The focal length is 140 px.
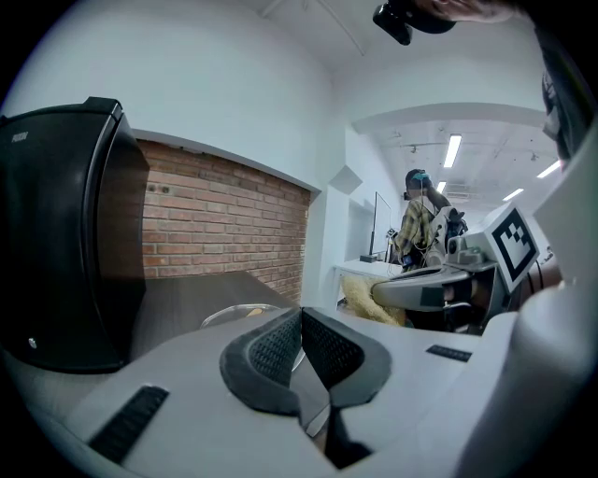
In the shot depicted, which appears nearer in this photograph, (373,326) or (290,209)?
(373,326)

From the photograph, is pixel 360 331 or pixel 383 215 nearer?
pixel 360 331

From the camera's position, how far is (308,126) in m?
1.021

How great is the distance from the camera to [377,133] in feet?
7.195

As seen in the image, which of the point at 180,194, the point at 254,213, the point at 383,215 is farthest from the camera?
the point at 383,215

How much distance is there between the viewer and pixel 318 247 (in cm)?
121.8

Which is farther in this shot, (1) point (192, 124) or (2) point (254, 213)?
(2) point (254, 213)

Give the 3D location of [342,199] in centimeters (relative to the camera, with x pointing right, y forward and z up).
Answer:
(43.2, 137.3, 37.8)

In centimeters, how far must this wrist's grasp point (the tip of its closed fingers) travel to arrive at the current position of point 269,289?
59.5

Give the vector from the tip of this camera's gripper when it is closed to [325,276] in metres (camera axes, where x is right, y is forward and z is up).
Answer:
(0.228, 1.138, -0.315)

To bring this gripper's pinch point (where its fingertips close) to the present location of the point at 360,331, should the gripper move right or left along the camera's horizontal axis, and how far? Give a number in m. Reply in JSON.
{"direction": "right", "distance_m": 0.026}

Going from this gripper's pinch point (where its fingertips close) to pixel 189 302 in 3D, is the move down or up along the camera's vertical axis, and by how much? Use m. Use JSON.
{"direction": "down", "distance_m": 0.192}

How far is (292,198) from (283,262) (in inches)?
21.34

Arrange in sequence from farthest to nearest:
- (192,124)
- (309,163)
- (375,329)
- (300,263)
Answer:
(300,263)
(309,163)
(192,124)
(375,329)

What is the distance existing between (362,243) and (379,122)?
1.507m

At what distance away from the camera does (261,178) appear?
0.927 m

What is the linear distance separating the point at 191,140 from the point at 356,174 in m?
1.283

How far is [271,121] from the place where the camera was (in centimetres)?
76.6

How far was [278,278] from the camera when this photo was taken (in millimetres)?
1115

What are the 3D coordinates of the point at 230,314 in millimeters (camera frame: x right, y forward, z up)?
(-229, 405, -257)

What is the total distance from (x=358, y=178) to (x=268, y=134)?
93.7 centimetres

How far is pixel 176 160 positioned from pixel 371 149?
2.823m

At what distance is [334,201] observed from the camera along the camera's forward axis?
127.3 cm

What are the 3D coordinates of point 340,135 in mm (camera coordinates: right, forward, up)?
(365, 1083, 904)

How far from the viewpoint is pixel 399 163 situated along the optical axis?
2937mm

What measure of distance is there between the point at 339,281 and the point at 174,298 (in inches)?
49.01

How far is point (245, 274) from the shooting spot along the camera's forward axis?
81.4cm
